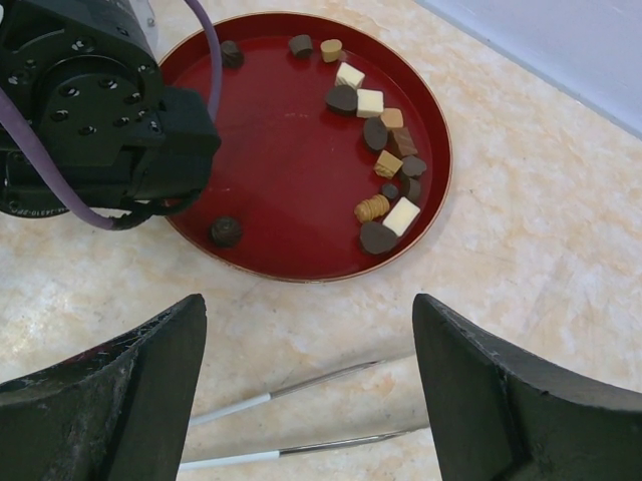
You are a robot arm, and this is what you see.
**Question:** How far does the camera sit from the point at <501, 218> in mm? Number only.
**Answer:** 447

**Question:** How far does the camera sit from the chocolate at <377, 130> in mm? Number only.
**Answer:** 434

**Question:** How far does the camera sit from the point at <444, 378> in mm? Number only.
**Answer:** 113

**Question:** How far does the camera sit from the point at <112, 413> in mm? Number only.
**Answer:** 78

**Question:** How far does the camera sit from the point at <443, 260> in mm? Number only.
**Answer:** 418

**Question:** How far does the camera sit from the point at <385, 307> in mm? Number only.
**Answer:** 390

